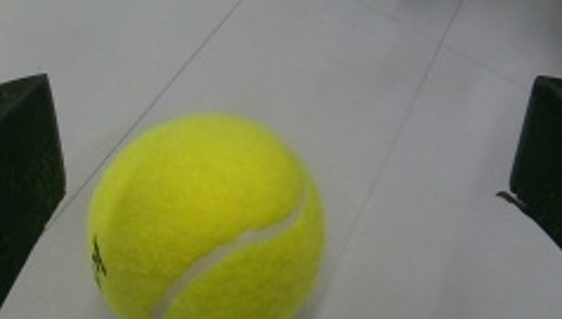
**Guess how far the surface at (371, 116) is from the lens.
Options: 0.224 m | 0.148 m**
0.224 m

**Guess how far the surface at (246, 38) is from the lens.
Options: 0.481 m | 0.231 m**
0.231 m

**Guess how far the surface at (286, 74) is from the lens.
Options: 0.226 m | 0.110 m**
0.226 m

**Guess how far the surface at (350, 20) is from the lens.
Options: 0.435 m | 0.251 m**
0.251 m

